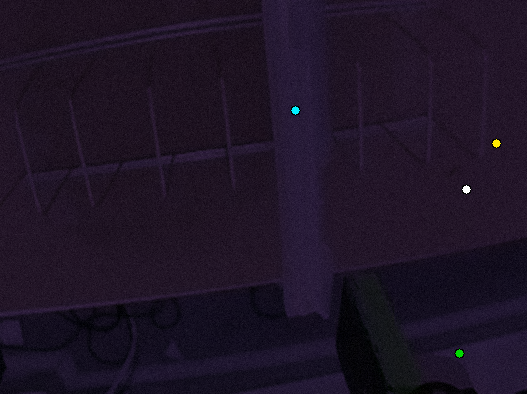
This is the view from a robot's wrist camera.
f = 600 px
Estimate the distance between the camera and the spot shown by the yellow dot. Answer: Around 17.4 inches
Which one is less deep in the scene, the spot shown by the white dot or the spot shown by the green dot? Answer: The spot shown by the white dot
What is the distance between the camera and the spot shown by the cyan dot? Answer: Around 9.4 inches
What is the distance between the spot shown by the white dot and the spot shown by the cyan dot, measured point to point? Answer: Around 10.4 inches
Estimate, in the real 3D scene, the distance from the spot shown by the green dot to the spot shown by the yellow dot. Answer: Around 52.8 inches
